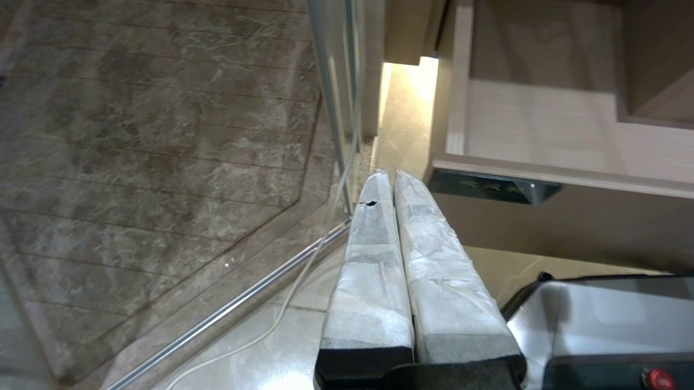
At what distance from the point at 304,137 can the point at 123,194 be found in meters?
0.375

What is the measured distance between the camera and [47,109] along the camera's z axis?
0.829 m

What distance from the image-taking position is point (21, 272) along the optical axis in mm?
703

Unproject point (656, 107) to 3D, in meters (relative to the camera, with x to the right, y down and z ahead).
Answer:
(0.400, -0.114, 0.473)

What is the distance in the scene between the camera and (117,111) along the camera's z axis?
0.818 metres

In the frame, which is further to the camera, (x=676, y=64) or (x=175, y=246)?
(x=175, y=246)

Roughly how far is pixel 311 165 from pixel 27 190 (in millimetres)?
568

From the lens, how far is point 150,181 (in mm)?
756

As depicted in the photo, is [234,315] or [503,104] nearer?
[503,104]

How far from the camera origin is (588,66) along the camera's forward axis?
53.6 centimetres

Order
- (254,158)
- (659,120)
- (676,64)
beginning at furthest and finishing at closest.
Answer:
1. (254,158)
2. (659,120)
3. (676,64)

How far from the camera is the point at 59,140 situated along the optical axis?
0.800 meters

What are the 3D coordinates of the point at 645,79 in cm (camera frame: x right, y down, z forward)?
(38.7, -15.0, 47.6)

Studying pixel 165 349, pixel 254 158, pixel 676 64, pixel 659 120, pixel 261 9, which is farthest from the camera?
pixel 261 9

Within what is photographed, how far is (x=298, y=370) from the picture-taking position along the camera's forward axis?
2.117 ft

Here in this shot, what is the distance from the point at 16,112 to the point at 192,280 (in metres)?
0.565

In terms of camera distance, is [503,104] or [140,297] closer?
[503,104]

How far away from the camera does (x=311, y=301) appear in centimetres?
68.8

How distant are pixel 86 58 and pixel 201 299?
0.628 m

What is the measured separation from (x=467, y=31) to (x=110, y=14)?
35.04 inches

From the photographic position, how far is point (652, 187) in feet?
0.859

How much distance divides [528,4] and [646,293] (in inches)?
17.34

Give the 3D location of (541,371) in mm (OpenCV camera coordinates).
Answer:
(226, 205, 423)
